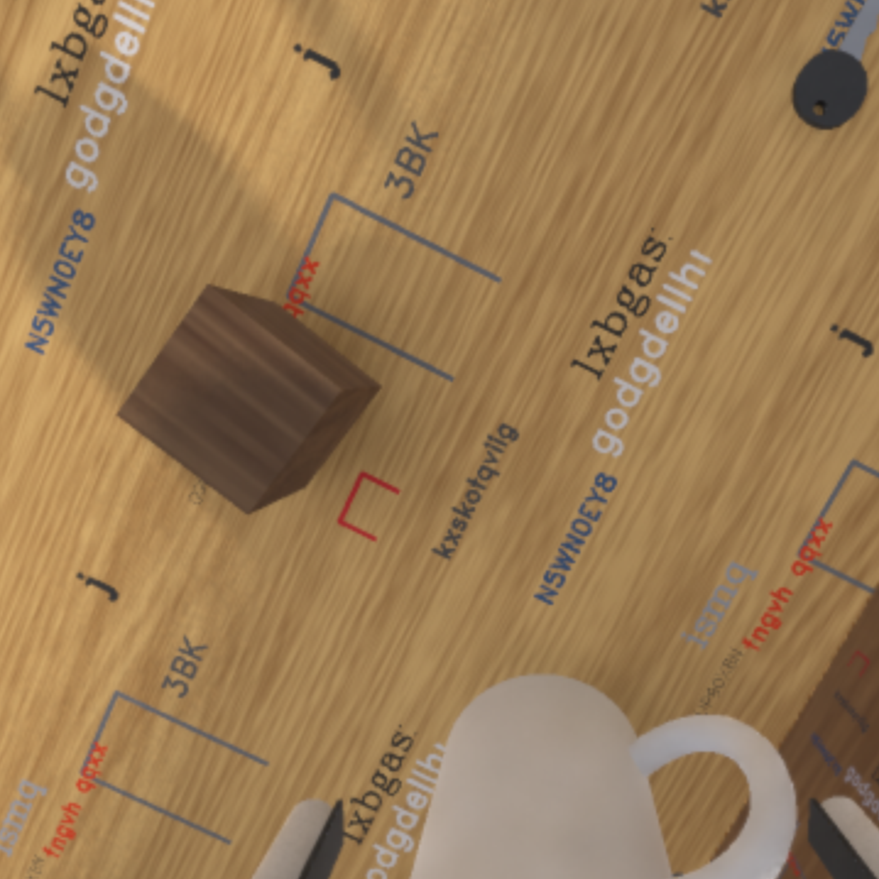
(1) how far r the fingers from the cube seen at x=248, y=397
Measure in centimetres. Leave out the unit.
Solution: 12.3
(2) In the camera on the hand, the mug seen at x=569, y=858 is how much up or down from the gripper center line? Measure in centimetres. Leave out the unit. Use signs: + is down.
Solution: +1.2
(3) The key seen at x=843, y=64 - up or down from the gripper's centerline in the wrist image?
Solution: up
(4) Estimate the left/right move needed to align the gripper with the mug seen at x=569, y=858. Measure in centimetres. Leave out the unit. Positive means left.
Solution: +0.1
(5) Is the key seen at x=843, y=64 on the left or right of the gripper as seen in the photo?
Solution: right
